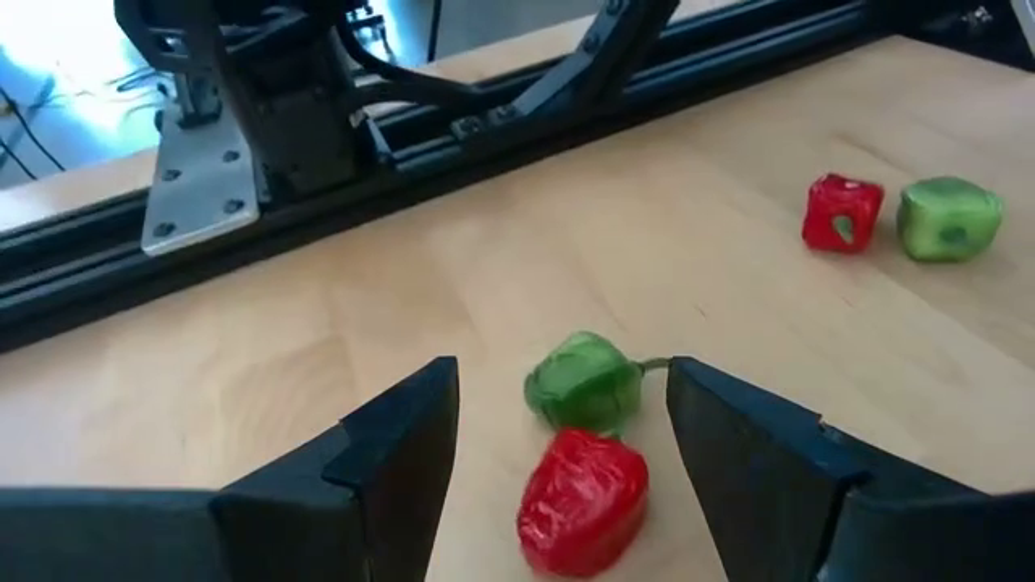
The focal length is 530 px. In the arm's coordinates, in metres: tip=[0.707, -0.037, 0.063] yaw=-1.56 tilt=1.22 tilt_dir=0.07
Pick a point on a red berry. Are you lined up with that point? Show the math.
Red berry: pixel (584, 501)
Where the gripper would land if lowered vertically: (580, 447)
Gap right in the image ≈ 0.000 m
Gap up in the image ≈ -0.013 m
Image right, in the arm's axes = (cos(yaw), sin(yaw)) = (cos(-1.56), sin(-1.56)) = (0.011, -1.000)
Image up, in the arm's axes = (-sin(yaw), cos(yaw)) = (1.000, 0.011)
Move = gap right × image right + gap up × image up = 0.000 × (0.011, -1.000) + (-0.013) × (1.000, 0.011) = (-0.013, 0.000) m
Goal = tip + move = (0.707, -0.037) + (-0.013, 0.000) = (0.694, -0.037) m
Length of the move = √((-0.013)² + 0.000²) = 0.013 m
Lined up (within 0.02 m)? 0.013 < 0.02, so yes
